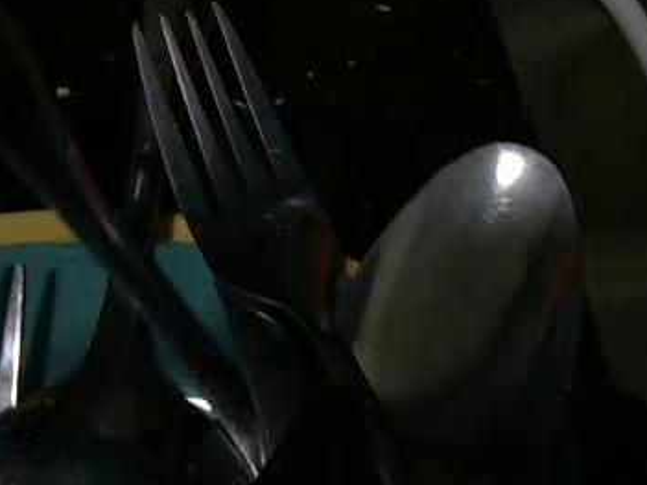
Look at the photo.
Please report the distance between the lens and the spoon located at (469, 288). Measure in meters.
0.11 meters
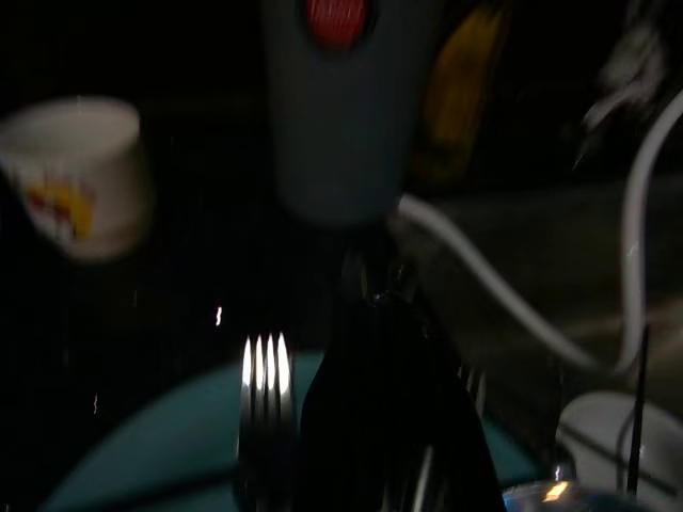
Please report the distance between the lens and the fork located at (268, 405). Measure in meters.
0.21 meters
